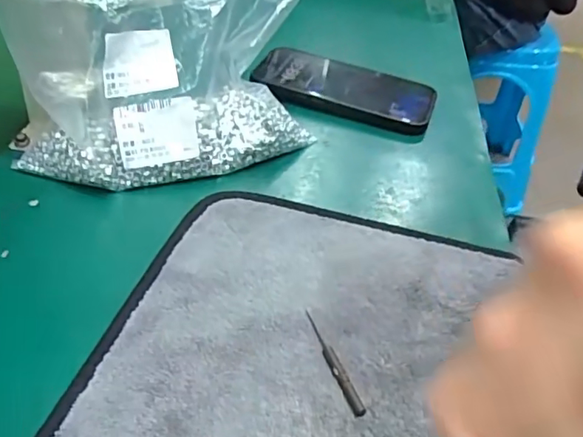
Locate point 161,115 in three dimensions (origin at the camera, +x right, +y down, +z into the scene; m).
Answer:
(-0.083, -0.066, 0.349)

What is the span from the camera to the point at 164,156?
0.36 meters

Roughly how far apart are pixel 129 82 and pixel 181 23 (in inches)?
1.98

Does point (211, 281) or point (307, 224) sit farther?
point (307, 224)

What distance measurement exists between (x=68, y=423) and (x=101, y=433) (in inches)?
0.61

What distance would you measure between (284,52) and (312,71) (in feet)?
0.11

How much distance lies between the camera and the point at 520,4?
4.049 ft

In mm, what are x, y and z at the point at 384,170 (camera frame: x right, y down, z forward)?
(83, -45, 525)

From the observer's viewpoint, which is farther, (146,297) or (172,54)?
(172,54)

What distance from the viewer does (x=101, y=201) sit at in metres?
0.35

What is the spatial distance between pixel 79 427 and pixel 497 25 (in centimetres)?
123.7

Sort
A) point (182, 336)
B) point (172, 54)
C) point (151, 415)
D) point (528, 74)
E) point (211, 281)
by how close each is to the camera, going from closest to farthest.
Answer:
point (151, 415) < point (182, 336) < point (211, 281) < point (172, 54) < point (528, 74)

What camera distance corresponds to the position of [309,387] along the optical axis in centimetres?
27.1

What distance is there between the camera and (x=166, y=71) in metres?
0.35

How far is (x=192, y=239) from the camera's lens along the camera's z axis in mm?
329

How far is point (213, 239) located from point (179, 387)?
9.7cm

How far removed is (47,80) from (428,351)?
0.28m

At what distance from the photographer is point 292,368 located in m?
0.28

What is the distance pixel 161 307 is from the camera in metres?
0.29

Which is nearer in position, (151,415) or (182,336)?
(151,415)

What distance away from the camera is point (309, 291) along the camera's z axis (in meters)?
0.31

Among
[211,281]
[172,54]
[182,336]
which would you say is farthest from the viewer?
[172,54]

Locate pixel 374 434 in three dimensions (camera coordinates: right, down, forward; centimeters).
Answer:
(3.5, 9.4, 25.9)
